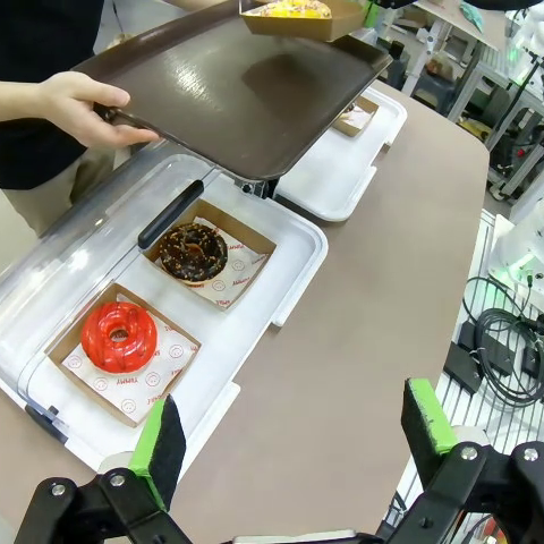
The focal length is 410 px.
Before the grasp: does the chocolate donut located at x=193, y=252 fit within a 2 inches grip aperture?
Answer: nope
Tell me the distance from the camera to the chocolate donut located at x=193, y=252. (in inches) Round it.
Answer: 22 inches
